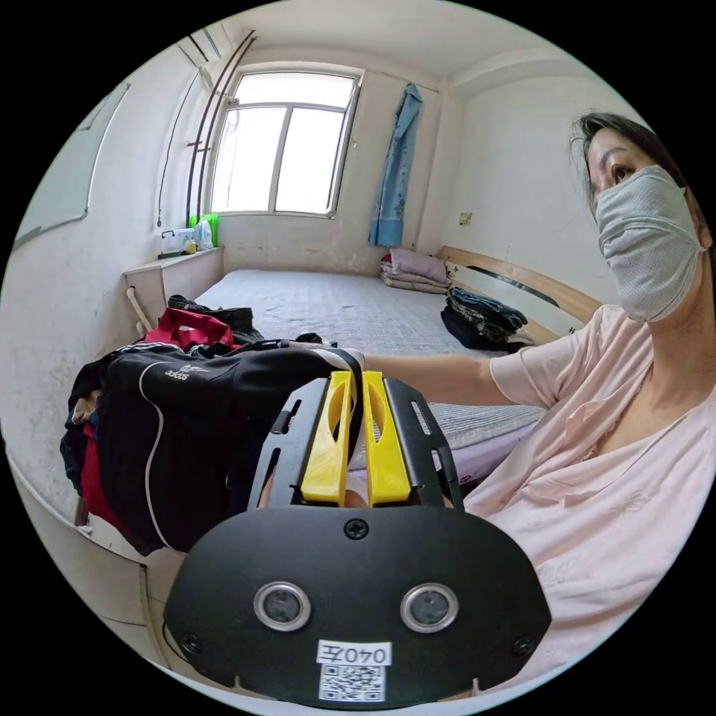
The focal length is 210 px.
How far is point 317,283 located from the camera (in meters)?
1.836

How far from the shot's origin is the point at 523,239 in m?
1.332

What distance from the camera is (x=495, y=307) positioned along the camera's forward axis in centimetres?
99.7

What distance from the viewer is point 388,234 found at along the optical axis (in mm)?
2149

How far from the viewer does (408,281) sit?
2.135 meters

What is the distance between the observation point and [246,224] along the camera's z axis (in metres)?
1.867

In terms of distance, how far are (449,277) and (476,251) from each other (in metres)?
0.465

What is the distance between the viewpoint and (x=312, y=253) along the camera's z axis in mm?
2224

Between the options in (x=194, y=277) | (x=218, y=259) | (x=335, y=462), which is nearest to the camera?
(x=335, y=462)

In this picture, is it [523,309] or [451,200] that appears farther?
[451,200]

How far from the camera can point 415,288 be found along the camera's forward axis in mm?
2163

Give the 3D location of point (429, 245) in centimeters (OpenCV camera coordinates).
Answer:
(87.8, -153.6, 240.4)

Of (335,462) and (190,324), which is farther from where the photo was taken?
(190,324)

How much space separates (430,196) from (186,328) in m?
2.848

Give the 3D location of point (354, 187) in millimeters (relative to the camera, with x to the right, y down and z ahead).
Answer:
(-89, -1996, 1886)

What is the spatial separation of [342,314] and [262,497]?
1.242m

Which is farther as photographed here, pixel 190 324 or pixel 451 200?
pixel 451 200

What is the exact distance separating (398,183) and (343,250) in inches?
41.15

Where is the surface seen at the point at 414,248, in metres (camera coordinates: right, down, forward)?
(0.665, -1.476, 2.415)

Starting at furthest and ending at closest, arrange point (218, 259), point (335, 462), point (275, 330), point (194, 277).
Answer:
point (218, 259)
point (194, 277)
point (275, 330)
point (335, 462)

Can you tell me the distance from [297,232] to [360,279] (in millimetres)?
931

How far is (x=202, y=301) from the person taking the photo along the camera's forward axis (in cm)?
112.0

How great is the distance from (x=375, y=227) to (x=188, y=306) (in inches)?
87.01
